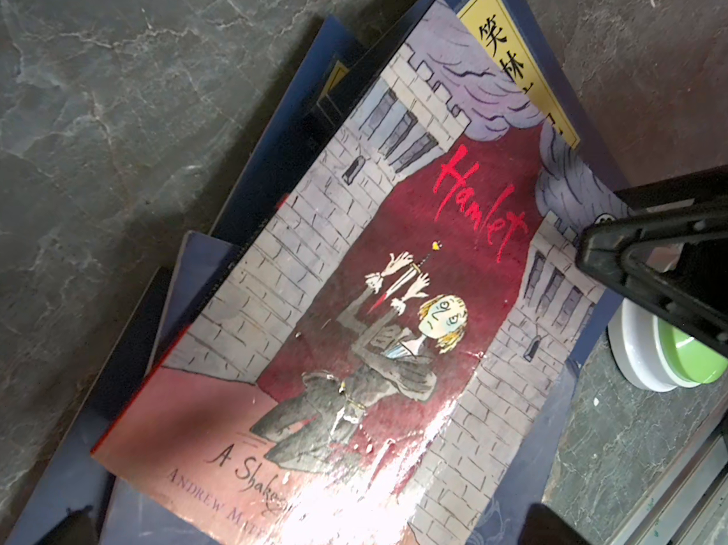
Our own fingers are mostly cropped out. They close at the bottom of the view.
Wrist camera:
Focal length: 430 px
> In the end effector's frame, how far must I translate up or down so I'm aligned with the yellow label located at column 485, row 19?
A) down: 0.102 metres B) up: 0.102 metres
B
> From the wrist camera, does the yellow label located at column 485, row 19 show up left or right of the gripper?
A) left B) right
B
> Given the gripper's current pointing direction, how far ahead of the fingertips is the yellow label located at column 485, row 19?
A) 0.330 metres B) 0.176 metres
B
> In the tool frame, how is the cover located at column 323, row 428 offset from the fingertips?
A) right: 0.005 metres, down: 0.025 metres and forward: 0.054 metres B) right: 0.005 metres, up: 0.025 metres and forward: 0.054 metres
A
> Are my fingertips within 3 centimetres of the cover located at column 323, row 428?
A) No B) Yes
A
